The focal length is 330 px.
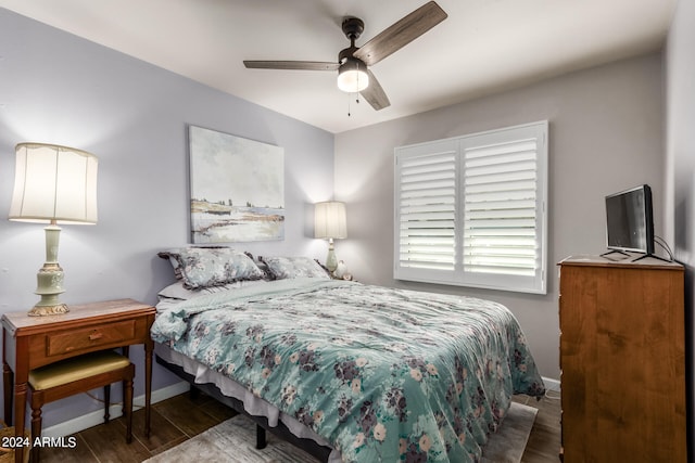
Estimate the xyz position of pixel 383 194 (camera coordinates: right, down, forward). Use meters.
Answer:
(0.43, -0.44, 3.93)

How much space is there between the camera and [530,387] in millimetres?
2150

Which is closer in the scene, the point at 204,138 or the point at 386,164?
the point at 204,138

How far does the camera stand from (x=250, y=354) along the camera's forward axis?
5.40ft

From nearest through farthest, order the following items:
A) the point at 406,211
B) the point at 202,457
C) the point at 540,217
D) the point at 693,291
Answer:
the point at 693,291 < the point at 202,457 < the point at 540,217 < the point at 406,211

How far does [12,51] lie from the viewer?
200 cm

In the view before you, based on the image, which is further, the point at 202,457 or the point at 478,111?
the point at 478,111

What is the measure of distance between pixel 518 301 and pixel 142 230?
3.19 meters

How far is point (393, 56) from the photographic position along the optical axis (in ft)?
8.16

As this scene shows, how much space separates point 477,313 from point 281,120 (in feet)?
9.26

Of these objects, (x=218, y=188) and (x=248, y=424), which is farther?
(x=218, y=188)

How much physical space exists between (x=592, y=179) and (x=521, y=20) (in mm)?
1385

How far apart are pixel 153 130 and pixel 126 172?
405 mm

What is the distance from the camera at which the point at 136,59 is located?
2.52 metres

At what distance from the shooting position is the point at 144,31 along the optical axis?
2.20 m

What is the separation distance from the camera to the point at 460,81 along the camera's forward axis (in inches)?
114

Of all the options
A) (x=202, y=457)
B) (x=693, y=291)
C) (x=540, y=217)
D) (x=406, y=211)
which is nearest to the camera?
(x=693, y=291)

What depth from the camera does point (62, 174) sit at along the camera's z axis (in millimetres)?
1824

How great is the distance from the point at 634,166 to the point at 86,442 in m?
4.19

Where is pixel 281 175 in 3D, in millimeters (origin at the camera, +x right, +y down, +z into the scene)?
(-713, -613, 3617)

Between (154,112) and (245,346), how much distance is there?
204cm

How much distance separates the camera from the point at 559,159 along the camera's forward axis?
2797 millimetres

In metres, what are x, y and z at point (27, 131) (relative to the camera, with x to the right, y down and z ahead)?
(-1.97, -0.62, 2.05)
